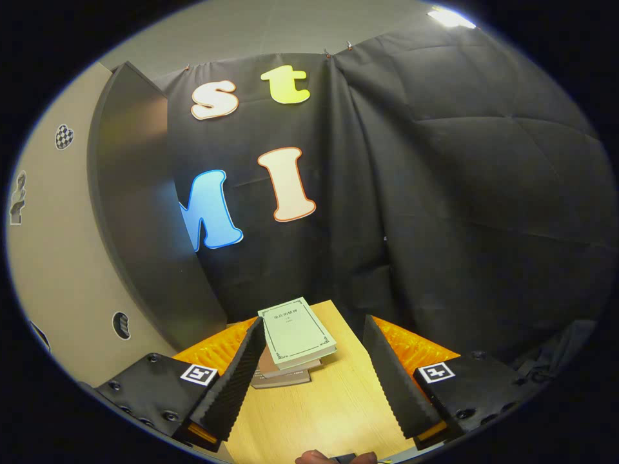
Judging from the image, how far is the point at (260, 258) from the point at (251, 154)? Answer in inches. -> 16.1 inches
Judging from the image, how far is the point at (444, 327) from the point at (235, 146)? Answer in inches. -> 40.9 inches
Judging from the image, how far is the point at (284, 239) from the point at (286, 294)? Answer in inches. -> 9.6 inches
